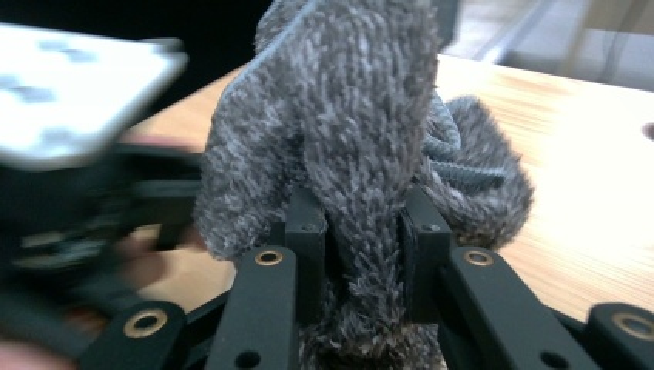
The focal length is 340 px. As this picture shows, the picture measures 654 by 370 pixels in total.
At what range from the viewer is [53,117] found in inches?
2.93

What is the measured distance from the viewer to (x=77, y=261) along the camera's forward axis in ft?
0.34

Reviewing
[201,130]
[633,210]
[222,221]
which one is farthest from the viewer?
[201,130]

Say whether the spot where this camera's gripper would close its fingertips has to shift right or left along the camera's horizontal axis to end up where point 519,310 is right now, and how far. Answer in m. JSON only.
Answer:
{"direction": "right", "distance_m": 0.023}

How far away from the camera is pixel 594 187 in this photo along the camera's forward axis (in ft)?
0.97

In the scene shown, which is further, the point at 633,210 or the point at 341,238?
the point at 633,210

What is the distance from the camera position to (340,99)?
3.12 inches

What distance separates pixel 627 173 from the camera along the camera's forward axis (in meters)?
0.30

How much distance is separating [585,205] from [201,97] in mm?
480

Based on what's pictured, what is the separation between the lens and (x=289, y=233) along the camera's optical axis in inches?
2.93

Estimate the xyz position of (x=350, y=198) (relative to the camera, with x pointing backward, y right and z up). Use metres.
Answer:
(-0.081, 0.006, -0.003)

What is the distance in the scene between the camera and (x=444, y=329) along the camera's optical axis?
7.0cm

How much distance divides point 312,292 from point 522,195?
7.5 centimetres

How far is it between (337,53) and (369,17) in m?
0.01

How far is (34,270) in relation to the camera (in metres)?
0.10

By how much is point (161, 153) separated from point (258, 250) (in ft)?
0.34

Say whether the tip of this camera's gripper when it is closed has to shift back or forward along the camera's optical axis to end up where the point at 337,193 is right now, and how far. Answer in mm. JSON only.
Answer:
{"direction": "back", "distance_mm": 31}

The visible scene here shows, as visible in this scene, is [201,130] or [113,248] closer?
[113,248]

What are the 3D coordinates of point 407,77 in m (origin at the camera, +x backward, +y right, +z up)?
(-0.078, 0.019, 0.025)

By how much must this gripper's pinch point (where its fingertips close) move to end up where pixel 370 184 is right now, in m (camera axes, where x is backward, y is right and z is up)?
(0.032, 0.002, 0.007)

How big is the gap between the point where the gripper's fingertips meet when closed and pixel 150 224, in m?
0.09

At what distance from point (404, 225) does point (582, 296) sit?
226 mm

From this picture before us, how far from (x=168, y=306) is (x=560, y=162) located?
1.202 ft

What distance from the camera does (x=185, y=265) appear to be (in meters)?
0.28

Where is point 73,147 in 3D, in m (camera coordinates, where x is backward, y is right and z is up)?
(-0.073, -0.055, 0.008)

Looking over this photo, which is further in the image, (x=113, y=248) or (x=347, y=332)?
(x=113, y=248)

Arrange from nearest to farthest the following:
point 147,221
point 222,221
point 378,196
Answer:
point 378,196 → point 222,221 → point 147,221
